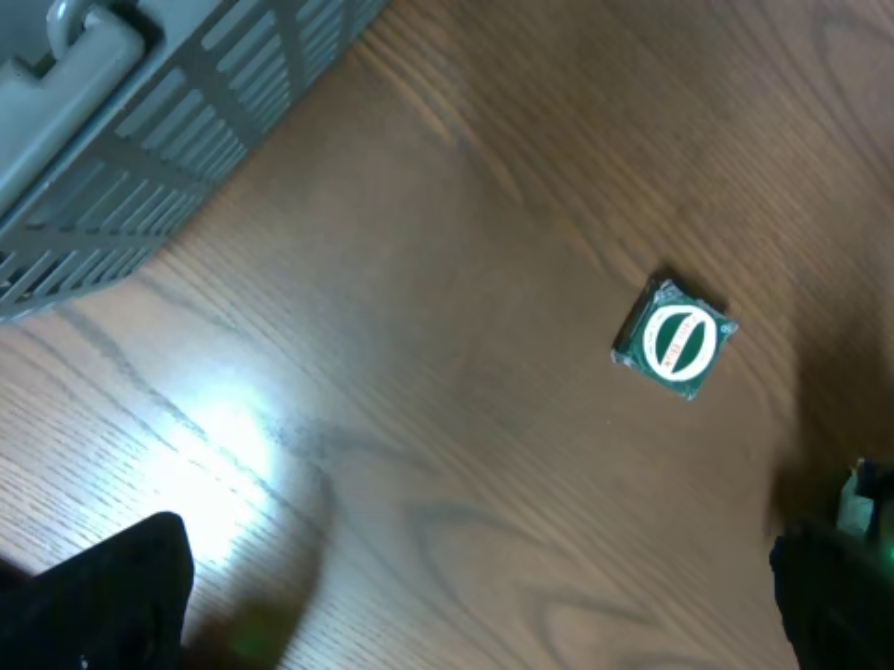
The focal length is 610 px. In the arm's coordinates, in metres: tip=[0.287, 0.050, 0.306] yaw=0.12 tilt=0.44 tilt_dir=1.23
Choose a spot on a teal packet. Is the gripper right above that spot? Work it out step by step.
Teal packet: at (673, 335)
Spot straight below the gripper: (377, 355)
Gap right in the image ≈ 0.198 m
Gap up in the image ≈ 0.015 m
Image right, in the arm's axes = (cos(yaw), sin(yaw)) = (cos(0.12), sin(0.12)) = (0.993, 0.120)
Image up, in the arm's axes = (-sin(yaw), cos(yaw)) = (-0.120, 0.993)
Move = gap right × image right + gap up × image up = 0.198 × (0.993, 0.120) + 0.015 × (-0.120, 0.993) = (0.195, 0.039) m
Target = tip + move = (0.287, 0.050) + (0.195, 0.039) = (0.482, 0.089) m
Length of the move = √(0.195² + 0.039²) = 0.199 m
Lined up (within 0.02 m)? 0.199 ≥ 0.02, so no
